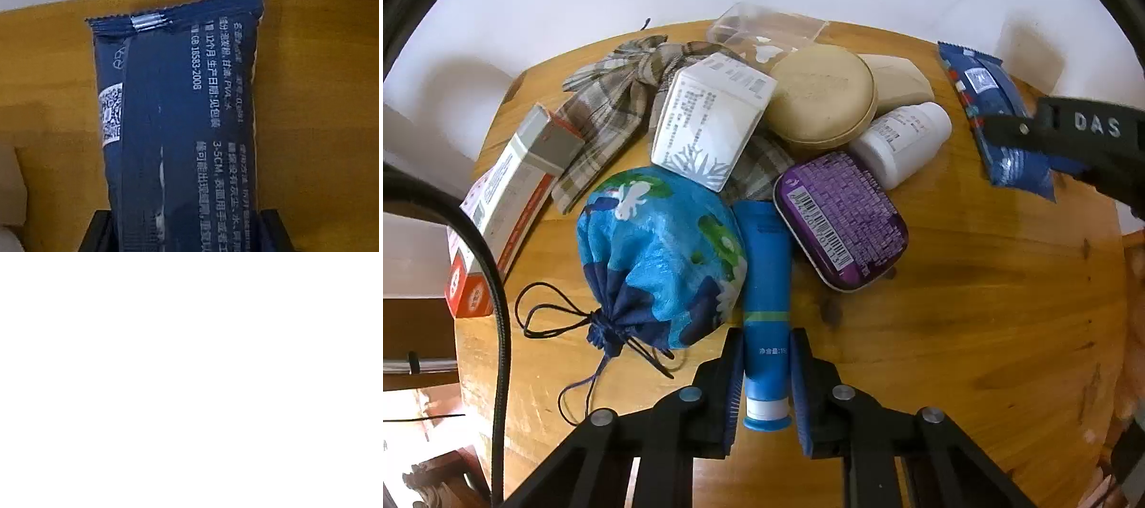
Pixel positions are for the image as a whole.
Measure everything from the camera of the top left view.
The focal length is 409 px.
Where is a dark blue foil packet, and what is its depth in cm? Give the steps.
Location: (183, 153)
Edges: (108, 190), (255, 182)
Size in the image = sqrt((255 - 108)^2 + (190 - 182)^2) = 147 px
Actual size ≈ 4.0 cm
Distance = focal length * actual size / size in the image = 409 * 4.0 / 147 = 11.1 cm
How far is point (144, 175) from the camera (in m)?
0.108
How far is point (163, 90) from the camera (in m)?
0.116
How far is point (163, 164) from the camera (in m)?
0.109
